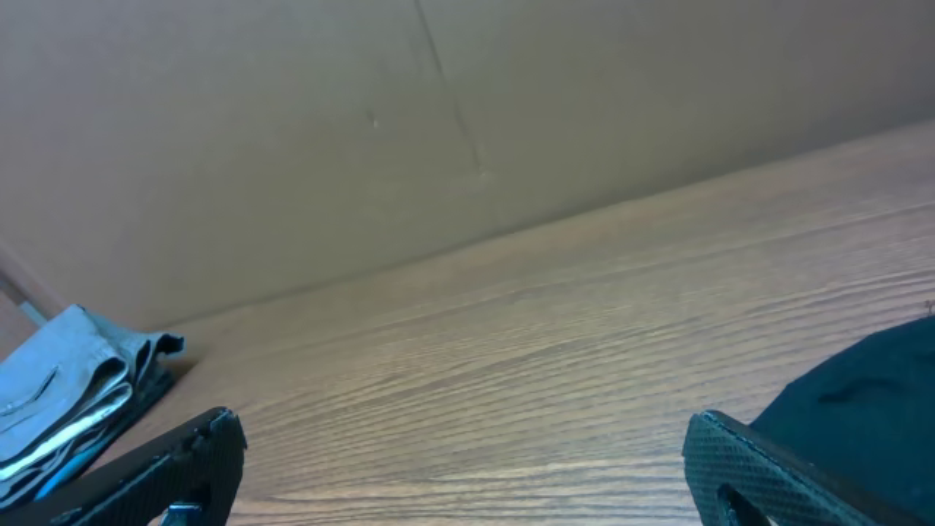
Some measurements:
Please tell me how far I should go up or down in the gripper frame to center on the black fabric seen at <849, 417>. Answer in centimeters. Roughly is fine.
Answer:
down: 11
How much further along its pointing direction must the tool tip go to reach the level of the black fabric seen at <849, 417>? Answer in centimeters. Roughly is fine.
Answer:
12
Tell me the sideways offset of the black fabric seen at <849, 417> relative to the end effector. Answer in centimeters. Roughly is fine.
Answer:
right: 20
